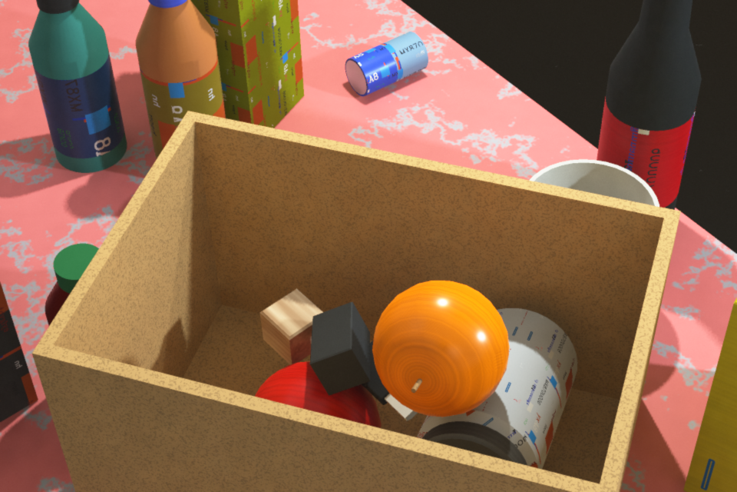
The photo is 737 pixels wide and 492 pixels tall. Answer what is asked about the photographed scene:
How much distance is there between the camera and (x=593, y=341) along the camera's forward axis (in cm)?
82.9

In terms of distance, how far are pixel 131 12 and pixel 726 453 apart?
26.10 inches

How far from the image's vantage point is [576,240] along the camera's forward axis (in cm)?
77.2

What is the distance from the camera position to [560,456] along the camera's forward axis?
32.68 inches

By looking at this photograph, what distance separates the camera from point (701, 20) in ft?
8.12

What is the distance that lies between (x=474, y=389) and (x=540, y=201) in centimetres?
13.0

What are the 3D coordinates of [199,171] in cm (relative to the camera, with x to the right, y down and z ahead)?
(-10.5, -4.7, 82.9)

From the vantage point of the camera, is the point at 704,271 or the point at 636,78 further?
the point at 704,271

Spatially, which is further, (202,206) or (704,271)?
(704,271)

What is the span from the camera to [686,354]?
2.915 feet

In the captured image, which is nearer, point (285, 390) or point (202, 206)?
point (285, 390)

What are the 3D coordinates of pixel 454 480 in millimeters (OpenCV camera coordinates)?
(41, 113, 639)

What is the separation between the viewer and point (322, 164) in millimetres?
795

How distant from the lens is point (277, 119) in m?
1.06

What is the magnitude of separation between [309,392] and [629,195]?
0.899 feet

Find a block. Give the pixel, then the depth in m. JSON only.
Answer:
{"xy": [340, 348], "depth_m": 0.748}

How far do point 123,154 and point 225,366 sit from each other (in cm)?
23.5

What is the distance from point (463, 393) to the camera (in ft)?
2.25
